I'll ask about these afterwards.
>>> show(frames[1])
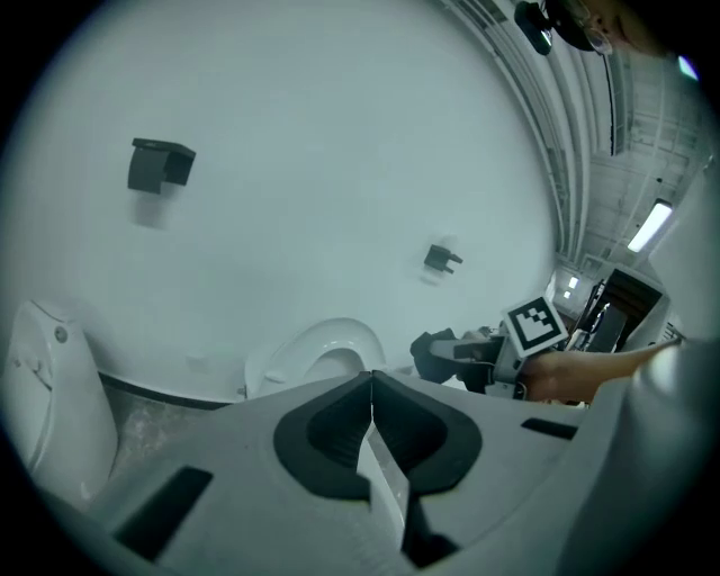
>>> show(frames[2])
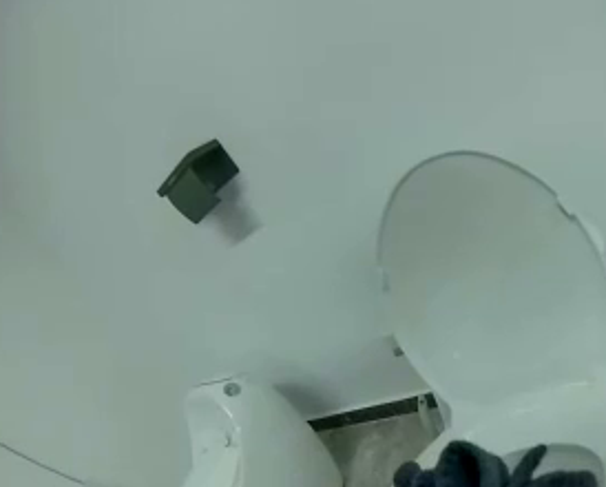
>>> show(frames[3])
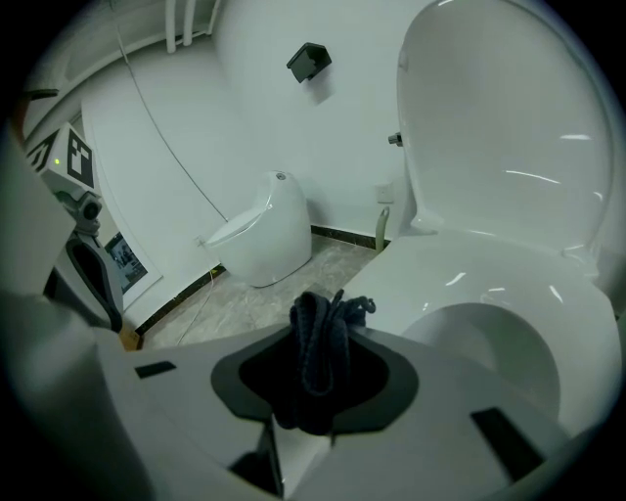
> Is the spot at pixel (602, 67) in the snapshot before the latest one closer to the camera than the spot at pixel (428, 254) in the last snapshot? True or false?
False
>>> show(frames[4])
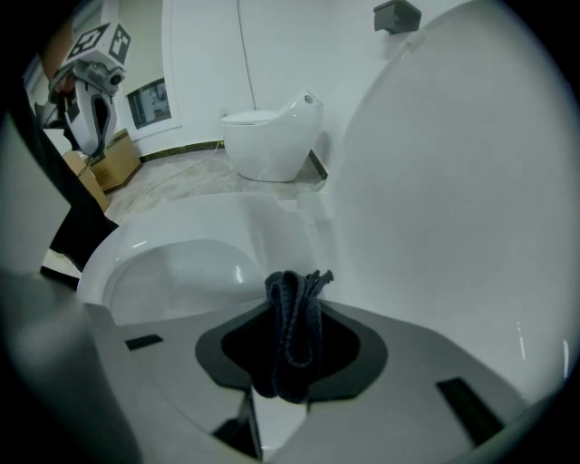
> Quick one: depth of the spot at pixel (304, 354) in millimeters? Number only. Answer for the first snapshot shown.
316
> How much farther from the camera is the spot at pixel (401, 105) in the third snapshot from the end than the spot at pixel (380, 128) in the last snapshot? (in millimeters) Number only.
568
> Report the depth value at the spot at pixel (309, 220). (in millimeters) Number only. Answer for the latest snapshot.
203
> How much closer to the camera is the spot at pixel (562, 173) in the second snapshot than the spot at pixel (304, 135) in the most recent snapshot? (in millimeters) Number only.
134
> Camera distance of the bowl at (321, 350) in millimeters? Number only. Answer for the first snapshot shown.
331
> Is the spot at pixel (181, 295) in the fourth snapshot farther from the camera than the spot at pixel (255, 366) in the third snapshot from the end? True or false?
False
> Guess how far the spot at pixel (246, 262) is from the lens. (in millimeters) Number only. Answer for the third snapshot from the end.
1092
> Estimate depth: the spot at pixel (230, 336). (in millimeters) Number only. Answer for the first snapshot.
525
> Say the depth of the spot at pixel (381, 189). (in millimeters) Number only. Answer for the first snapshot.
571
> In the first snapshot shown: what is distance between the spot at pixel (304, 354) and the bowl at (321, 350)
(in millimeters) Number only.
35
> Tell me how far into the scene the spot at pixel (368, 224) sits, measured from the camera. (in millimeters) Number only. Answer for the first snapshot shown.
607
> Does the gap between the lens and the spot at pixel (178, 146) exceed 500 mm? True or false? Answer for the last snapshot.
True
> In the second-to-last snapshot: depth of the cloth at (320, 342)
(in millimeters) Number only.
86
